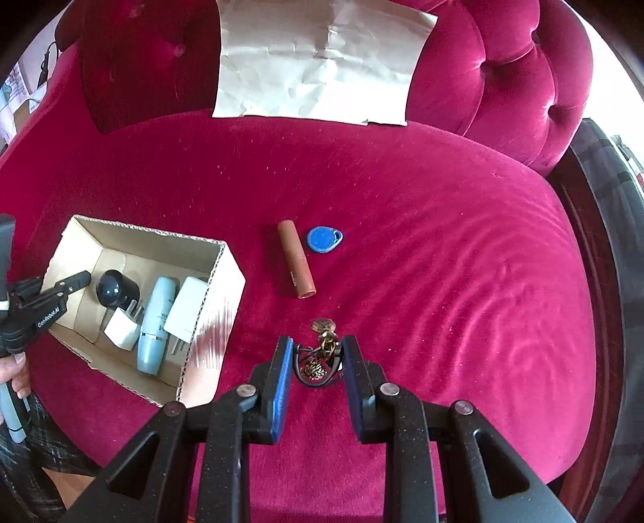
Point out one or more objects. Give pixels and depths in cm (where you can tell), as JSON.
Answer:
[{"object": "keyring", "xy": [320, 354]}, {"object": "sofa", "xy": [443, 241], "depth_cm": 24.3}]

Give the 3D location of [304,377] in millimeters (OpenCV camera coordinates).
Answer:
(-8, 51, 120)

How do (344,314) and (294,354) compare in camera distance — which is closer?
(294,354)

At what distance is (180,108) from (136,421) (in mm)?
511

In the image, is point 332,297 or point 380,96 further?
point 380,96

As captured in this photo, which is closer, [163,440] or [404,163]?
[163,440]

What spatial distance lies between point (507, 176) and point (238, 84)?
47.1cm

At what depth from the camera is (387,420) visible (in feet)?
0.214

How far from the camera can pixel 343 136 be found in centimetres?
29.5

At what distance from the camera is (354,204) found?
25.3 centimetres

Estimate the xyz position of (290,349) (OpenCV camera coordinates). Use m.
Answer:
(-0.013, 0.032, 0.107)

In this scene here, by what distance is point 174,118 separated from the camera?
0.318m

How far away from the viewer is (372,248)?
236 mm

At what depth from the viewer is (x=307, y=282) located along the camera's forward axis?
20.8cm

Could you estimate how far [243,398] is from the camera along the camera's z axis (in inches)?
2.73

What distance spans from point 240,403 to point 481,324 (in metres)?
0.245

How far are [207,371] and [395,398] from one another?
139mm

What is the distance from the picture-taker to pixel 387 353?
0.202 metres
